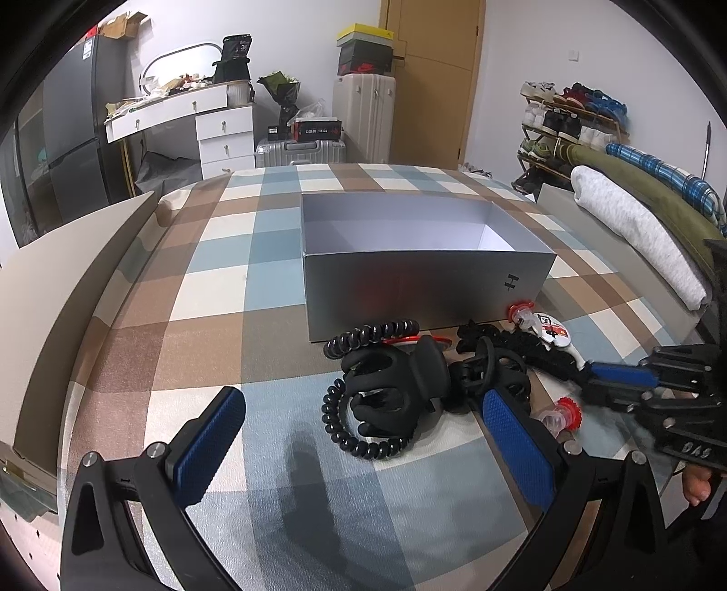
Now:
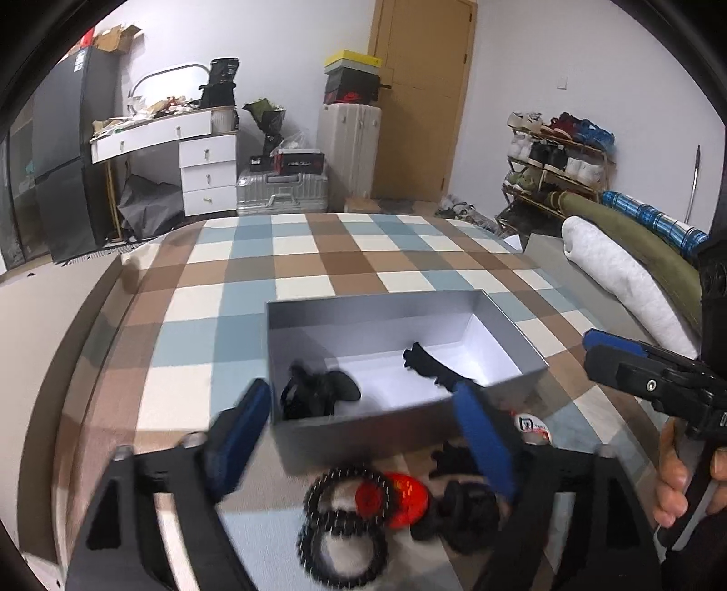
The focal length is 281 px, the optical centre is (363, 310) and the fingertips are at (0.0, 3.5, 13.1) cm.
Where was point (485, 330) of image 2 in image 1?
[499, 238]
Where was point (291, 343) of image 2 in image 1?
[325, 236]
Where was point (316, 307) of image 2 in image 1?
[349, 202]
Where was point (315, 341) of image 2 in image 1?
[346, 238]
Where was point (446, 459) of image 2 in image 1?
[472, 332]
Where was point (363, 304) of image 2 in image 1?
[390, 203]
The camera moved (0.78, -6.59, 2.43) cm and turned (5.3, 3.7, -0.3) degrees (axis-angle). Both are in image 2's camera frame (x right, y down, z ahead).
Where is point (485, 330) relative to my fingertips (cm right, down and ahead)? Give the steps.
Match in image 1: (499, 238)
Lens distortion: too large to triangulate
Depth ≈ 22.9 cm
Right of the camera ≈ 10.7 cm
Down from the camera ≈ 1.7 cm
Offset = (right, down, depth) - fingertips = (10.7, 1.7, 22.9) - (0.0, 3.5, 13.1) = (10.7, -1.8, 9.8) cm
Would the fingertips close on that exact spot? no
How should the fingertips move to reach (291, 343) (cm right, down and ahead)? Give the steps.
Match in image 1: (325, 236)
Lens distortion: small
Corrected for the turn = (325, 236) rotated by (-5.3, -3.7, 0.3) degrees = (308, 262)
Parallax in y = 262 - 343 = -81 px
Pixels from centre = 262 - 310 = -48 px
Depth = (focal length × move down - pixels from centre × move ahead) / parallax = (281 × (-6.59) - (-48) × 2.43) / (-81) = (-1851.79 - (-116.64)) / (-81) = -1735.15 / (-81) = 21.4 cm
Right of the camera = (x - centre x) × depth / focal length = (291 - 363) × 21.4 / 281 = -5.5 cm
Down from the camera = (y - centre y) × depth / focal length = (343 - 310) × 21.4 / 281 = 2.5 cm
Offset = (right, down, depth) - fingertips = (-5.5, 2.5, 21.4) - (0.0, 3.5, 13.1) = (-5.5, -1.0, 8.3) cm
Would the fingertips close on that exact spot? no
